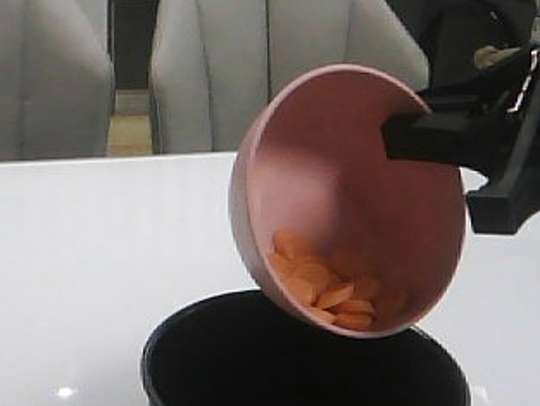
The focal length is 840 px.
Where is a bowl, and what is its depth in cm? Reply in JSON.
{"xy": [349, 223], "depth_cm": 45.0}
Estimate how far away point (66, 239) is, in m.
0.750
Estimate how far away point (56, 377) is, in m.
0.565
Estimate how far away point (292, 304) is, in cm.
38.6
